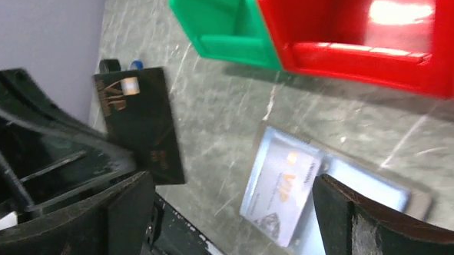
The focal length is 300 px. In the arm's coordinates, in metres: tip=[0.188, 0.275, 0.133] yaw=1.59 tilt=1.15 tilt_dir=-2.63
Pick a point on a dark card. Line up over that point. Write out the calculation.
Dark card: pixel (134, 96)
Going straight down, the gripper lands at: (352, 171)
Gap right in the image ≈ -0.084 m
Gap up in the image ≈ 0.050 m
Image right, in the arm's axes = (cos(yaw), sin(yaw)) = (cos(1.59), sin(1.59)) = (-0.019, 1.000)
Image up, in the arm's axes = (-sin(yaw), cos(yaw)) = (-1.000, -0.019)
Move = gap right × image right + gap up × image up = -0.084 × (-0.019, 1.000) + 0.050 × (-1.000, -0.019) = (-0.048, -0.085) m
New position = tip + move = (0.188, 0.275) + (-0.048, -0.085) = (0.140, 0.190) m
Distance to move = √((-0.048)² + (-0.085)²) = 0.098 m
Lined up already (within 0.02 m)? 0.098 ≥ 0.02, so no
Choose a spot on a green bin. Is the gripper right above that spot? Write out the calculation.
Green bin: pixel (213, 5)
Going straight down, the gripper lands at: (352, 171)
Gap right in the image ≈ -0.131 m
Gap up in the image ≈ 0.168 m
Image right, in the arm's axes = (cos(yaw), sin(yaw)) = (cos(1.59), sin(1.59)) = (-0.019, 1.000)
Image up, in the arm's axes = (-sin(yaw), cos(yaw)) = (-1.000, -0.019)
Move = gap right × image right + gap up × image up = -0.131 × (-0.019, 1.000) + 0.168 × (-1.000, -0.019) = (-0.166, -0.134) m
New position = tip + move = (0.188, 0.275) + (-0.166, -0.134) = (0.022, 0.141) m
Distance to move = √((-0.166)² + (-0.134)²) = 0.213 m
Lined up (within 0.02 m)? 0.213 ≥ 0.02, so no
